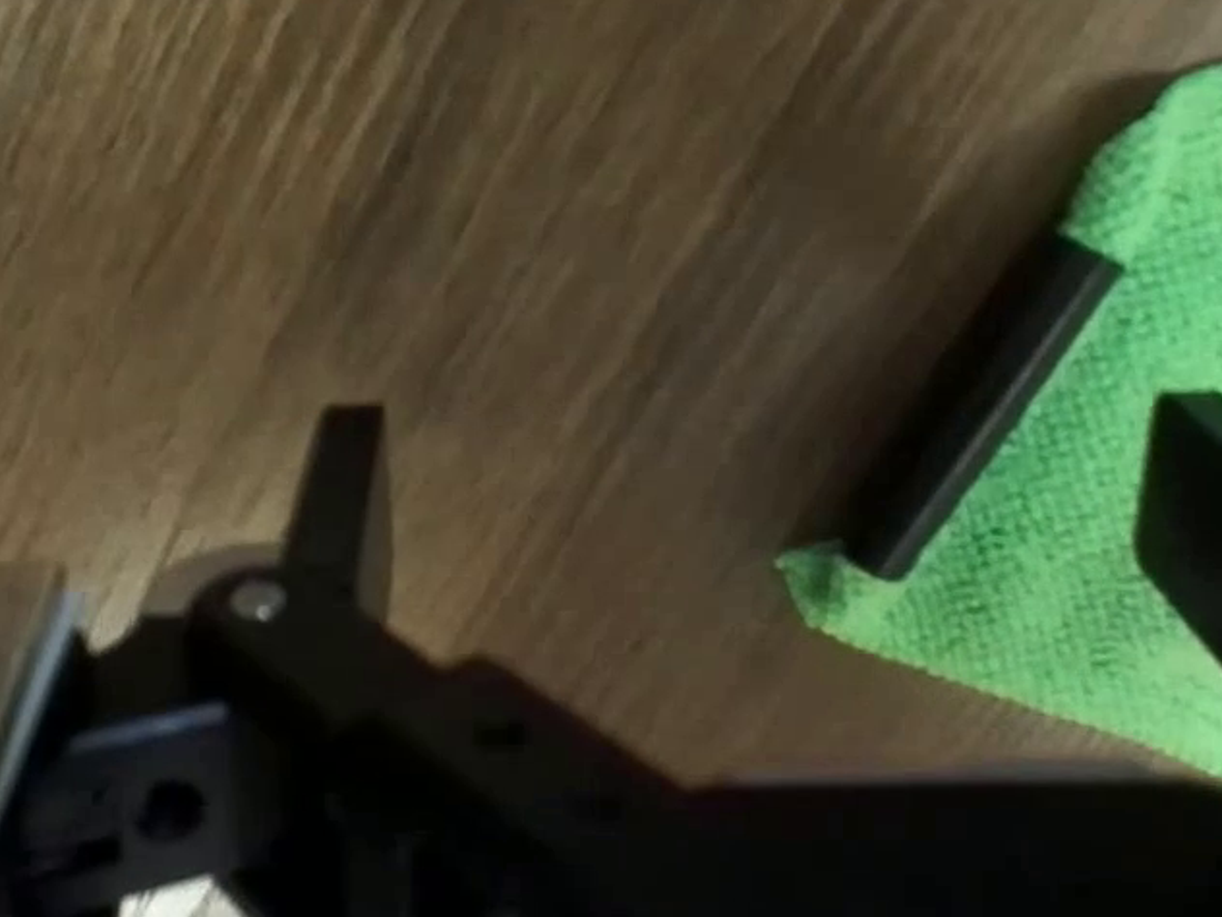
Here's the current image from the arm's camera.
Question: What's the grasp width for the black bar-like strip?
Answer: Approximately 1.3 cm

Question: Say the depth of the black bar-like strip.
Answer: Approximately 17.8 cm

Question: So how long's the black bar-like strip?
Answer: Approximately 5.0 cm

